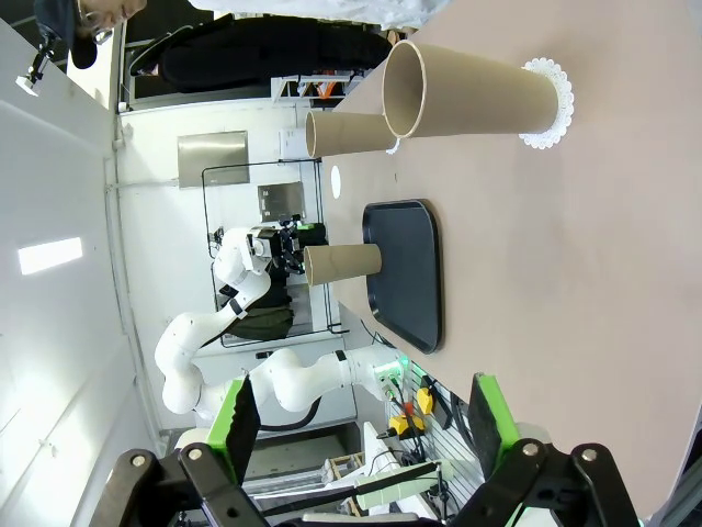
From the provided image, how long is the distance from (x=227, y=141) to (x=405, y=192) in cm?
413.4

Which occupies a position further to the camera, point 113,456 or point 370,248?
point 113,456

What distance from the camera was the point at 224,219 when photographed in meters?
4.35

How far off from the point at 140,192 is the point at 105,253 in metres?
0.87

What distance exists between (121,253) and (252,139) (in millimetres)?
1985

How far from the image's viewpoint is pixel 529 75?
316 millimetres

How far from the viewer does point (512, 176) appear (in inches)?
16.58

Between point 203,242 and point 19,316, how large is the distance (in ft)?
8.63

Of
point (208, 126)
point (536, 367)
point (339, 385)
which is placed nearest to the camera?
point (536, 367)

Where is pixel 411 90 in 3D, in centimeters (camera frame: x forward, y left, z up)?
(35.1, -5.6, 18.1)

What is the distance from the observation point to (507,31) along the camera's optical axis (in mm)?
369

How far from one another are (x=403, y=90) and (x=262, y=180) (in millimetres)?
4327

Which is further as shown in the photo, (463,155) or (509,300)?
(463,155)

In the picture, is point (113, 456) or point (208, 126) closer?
point (113, 456)

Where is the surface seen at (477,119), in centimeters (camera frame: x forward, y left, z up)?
(31.1, -10.6, 13.6)

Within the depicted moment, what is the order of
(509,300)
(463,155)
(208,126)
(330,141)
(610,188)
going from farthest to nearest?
(208,126) > (330,141) > (463,155) > (509,300) > (610,188)

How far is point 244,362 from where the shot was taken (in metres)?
4.49

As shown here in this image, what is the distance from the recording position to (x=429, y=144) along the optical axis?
591 millimetres

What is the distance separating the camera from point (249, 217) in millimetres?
4428

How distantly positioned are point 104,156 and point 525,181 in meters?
4.43

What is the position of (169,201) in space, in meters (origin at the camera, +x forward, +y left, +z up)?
(4.143, 2.093, 0.878)

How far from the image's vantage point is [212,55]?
2047 millimetres

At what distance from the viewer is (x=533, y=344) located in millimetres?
422
